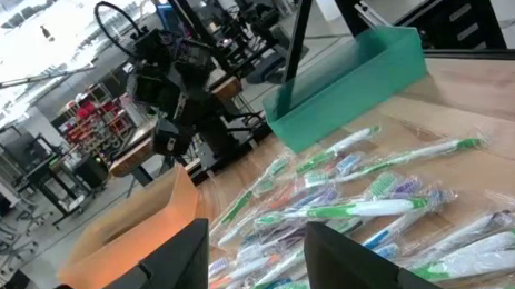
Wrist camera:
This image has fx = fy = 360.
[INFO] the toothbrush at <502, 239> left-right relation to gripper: right
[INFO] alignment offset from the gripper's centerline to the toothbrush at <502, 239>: right by 18 cm, down by 7 cm
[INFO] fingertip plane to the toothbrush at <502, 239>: 12 cm
